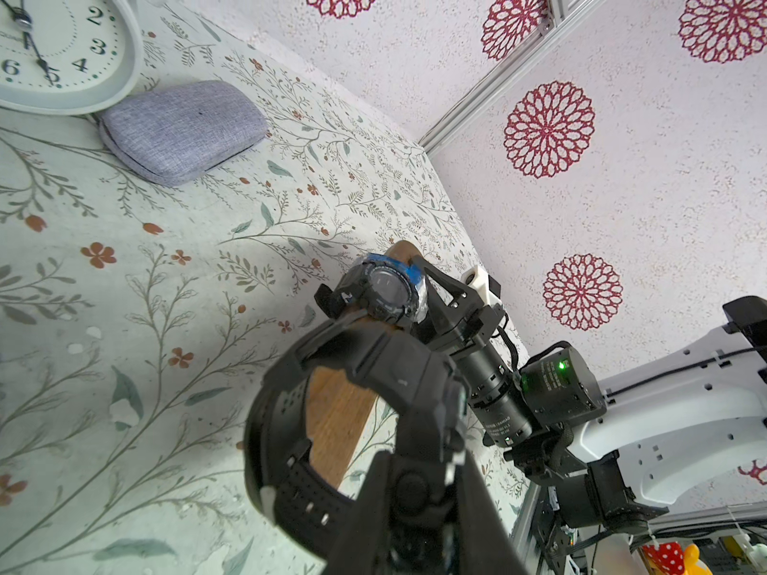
the alarm clock near 66,46 sideways distance from gripper	Left: 21.0 cm
tool tip to the alarm clock near 66,46 along axis	16.2 cm
TCP vertical move in camera frame for the alarm clock near 66,46	Up
